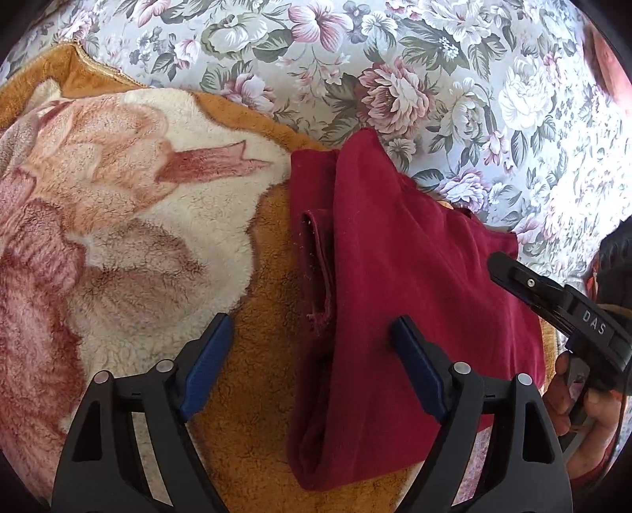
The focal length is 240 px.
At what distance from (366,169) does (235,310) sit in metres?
0.128

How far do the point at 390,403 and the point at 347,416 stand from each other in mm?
25

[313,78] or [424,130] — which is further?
[424,130]

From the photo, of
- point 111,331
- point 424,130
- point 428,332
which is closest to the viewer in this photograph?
point 111,331

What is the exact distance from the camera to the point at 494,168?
0.233m

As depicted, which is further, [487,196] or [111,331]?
[487,196]

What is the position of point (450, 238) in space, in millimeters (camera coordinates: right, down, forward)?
(136, -19, 213)

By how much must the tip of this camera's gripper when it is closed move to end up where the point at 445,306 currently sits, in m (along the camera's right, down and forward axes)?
(0.088, -0.002, 0.010)

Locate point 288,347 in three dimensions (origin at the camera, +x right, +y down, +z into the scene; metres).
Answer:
(-0.013, 0.048, 0.122)

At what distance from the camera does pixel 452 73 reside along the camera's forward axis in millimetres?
174

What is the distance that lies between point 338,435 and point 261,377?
47 mm

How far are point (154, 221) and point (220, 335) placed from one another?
0.077 metres

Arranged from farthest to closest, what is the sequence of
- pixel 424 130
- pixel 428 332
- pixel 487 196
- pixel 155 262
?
pixel 487 196 > pixel 424 130 > pixel 428 332 > pixel 155 262

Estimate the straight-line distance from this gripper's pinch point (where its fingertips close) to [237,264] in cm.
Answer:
5.2

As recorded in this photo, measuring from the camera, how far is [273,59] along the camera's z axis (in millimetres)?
177

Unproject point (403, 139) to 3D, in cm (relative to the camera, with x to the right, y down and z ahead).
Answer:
(9.7, -12.7, 22.6)

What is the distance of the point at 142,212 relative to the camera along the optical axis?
0.375 ft

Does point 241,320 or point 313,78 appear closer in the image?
point 241,320

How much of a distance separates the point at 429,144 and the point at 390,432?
0.266 m

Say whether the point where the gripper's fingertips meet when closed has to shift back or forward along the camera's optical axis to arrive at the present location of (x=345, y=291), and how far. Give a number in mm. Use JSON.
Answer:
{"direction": "back", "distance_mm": 23}

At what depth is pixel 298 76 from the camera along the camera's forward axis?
0.620ft

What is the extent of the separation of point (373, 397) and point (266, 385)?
0.053 metres

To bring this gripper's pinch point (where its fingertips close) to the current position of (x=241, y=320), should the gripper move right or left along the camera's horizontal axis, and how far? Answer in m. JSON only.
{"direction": "left", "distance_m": 0.037}

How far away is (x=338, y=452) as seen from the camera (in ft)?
0.263

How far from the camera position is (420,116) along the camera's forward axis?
20.6 centimetres

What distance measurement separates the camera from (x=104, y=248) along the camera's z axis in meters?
0.093

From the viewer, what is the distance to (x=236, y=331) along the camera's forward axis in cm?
11.4
